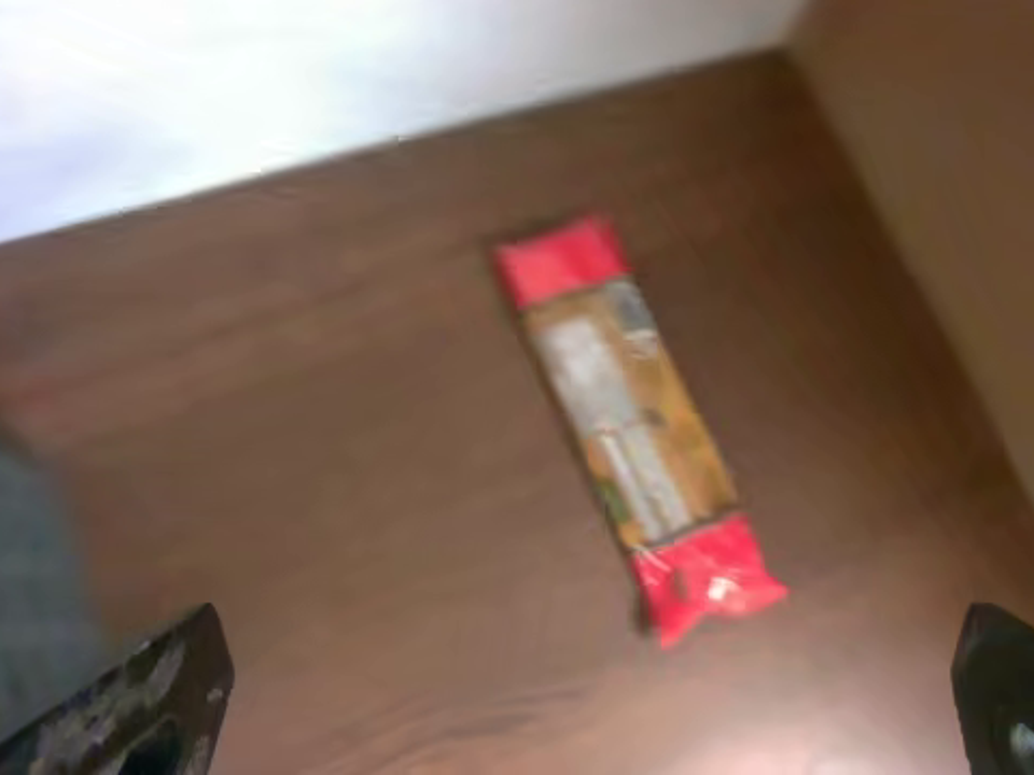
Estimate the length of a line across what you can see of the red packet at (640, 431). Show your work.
True span ≈ 28.9 cm
Edge pixels: (556, 229), (717, 615)
Span in pixels = √((717 − 556)² + (615 − 229)²) = 418 px
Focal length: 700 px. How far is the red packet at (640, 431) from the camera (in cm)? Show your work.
Distance from the camera = focal length × true span / span in pixels = 700 × 28.9 / 418 = 48.4 cm
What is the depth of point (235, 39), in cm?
39.2
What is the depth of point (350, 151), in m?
0.527
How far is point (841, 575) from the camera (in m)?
0.498
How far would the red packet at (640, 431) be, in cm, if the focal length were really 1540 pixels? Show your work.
Distance from the camera = focal length × true span / span in pixels = 1540 × 28.9 / 418 = 106.5 cm
